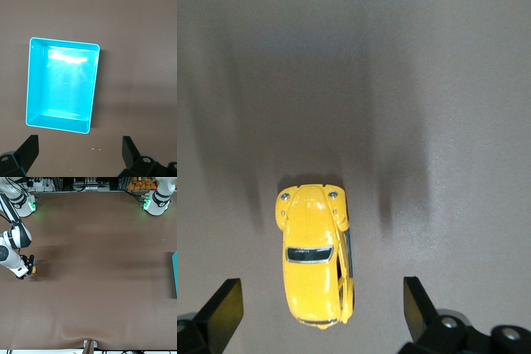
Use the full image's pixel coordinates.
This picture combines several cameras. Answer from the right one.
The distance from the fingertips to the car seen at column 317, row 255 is 16 millimeters.
